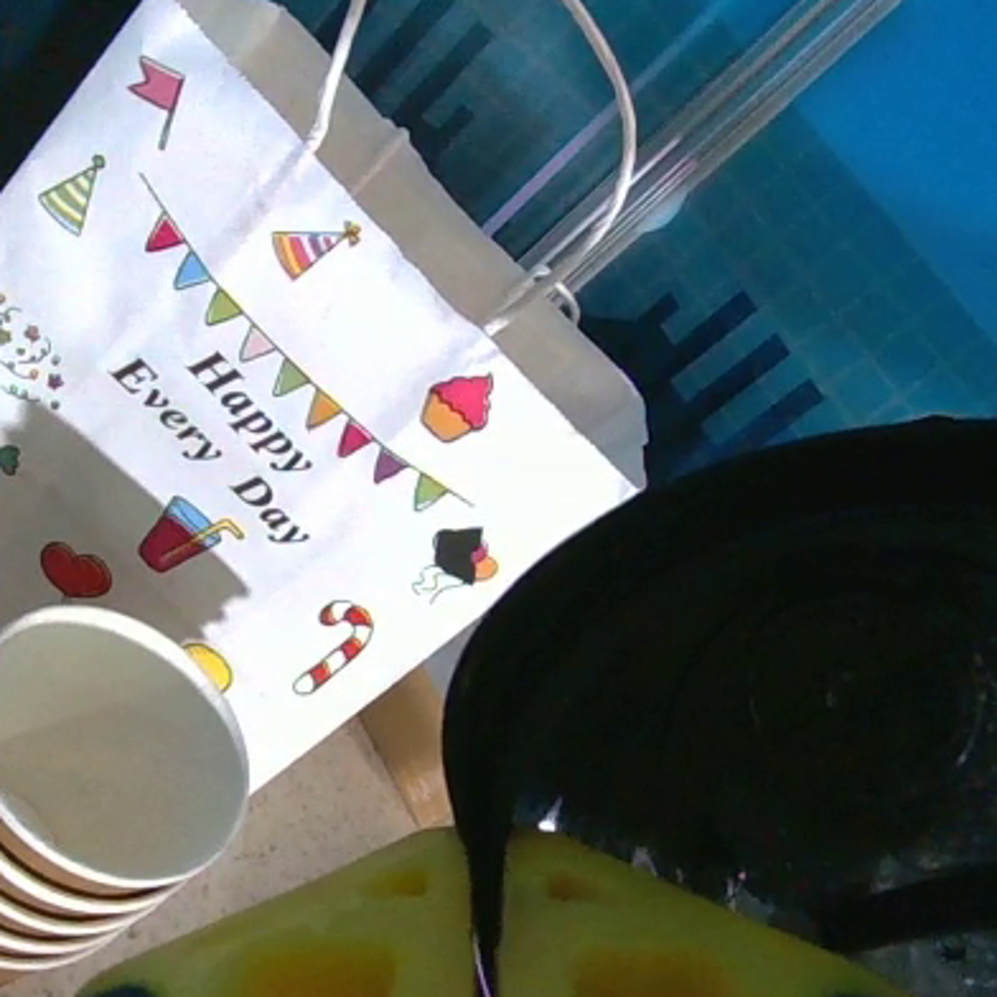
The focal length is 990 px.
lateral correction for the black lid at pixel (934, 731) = right
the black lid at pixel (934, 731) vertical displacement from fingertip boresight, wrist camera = up: 0.010 meters
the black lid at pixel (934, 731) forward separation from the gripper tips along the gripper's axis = 0.011 meters
